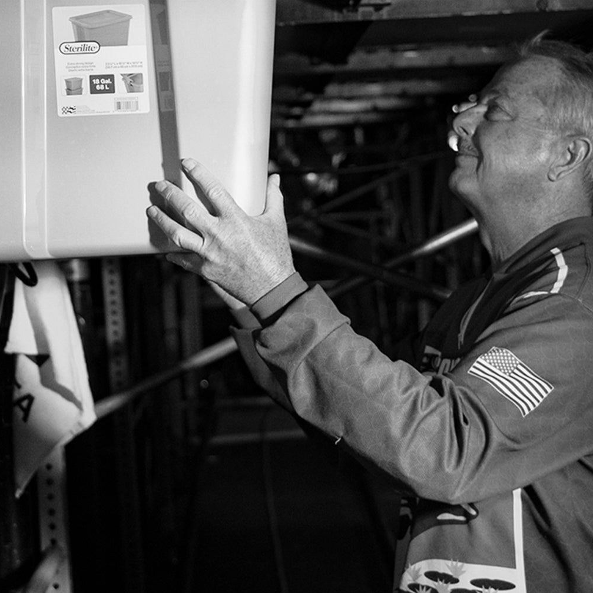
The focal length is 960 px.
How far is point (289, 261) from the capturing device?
1.33 meters

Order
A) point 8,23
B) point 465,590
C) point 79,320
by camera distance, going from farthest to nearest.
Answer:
point 79,320 > point 465,590 > point 8,23

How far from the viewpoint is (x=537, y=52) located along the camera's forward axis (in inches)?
71.1

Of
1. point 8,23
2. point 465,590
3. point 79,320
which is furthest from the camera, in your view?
point 79,320

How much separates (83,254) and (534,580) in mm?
827

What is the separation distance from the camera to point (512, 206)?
1.75 meters

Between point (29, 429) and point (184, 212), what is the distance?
94 centimetres

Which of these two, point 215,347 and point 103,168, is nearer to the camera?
point 103,168

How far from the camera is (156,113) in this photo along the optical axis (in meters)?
1.30

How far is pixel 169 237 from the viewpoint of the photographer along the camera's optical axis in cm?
130

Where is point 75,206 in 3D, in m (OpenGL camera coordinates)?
(-0.30, 0.12, -1.32)

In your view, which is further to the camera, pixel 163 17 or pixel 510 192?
pixel 510 192

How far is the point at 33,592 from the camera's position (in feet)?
6.74

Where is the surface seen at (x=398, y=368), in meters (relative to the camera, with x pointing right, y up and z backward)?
(0.14, -0.10, -1.30)

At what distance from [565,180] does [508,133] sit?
0.44 feet

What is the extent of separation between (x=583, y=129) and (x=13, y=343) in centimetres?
117

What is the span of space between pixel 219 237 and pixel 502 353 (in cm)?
44

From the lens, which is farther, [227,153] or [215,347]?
[215,347]

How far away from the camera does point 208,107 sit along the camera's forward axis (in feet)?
4.24

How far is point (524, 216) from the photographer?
1748 millimetres

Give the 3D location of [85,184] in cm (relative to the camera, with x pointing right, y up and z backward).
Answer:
(-29, 15, -131)

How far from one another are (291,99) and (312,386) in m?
2.86

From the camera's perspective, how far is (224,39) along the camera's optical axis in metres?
1.28
